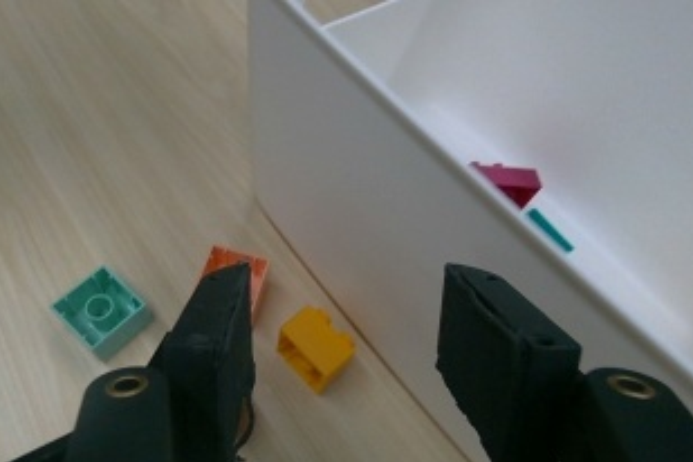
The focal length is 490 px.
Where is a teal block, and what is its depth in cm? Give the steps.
Location: (102, 310)
Opposite edges: (78, 284), (129, 338)
Apparent size = sqrt((129 - 78)**2 + (338 - 284)**2) = 74 px
Physical size ~ 3.6 cm
Depth = focal length * physical size / apparent size = 490 * 3.6 / 74 = 23.8 cm
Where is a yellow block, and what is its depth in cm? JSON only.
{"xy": [317, 348], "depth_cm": 22.1}
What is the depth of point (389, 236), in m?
0.175
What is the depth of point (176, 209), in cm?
28.6
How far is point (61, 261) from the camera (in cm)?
26.3
